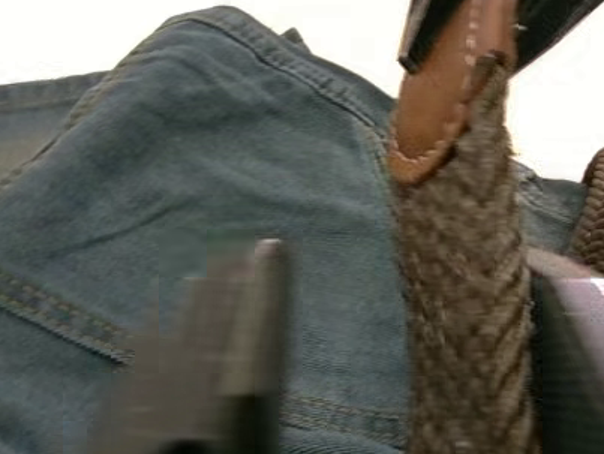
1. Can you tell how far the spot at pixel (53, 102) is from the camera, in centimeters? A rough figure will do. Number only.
31
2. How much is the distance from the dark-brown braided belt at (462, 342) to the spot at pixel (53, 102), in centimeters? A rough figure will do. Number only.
29
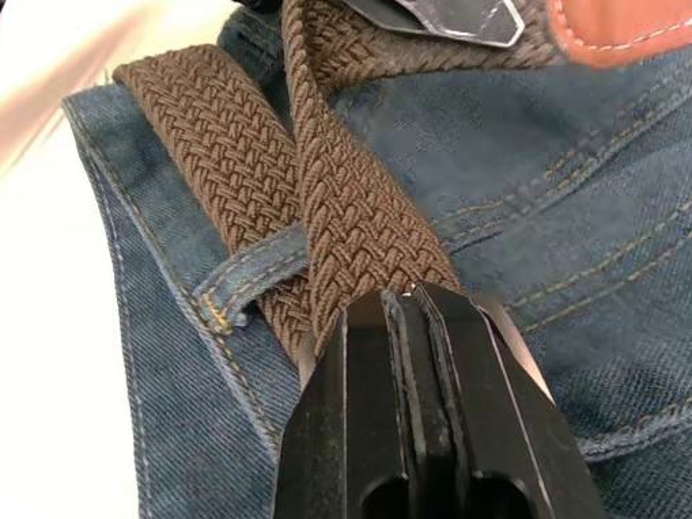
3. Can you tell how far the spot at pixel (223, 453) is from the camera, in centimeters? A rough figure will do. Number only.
11
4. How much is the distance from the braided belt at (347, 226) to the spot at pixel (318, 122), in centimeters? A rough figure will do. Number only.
3
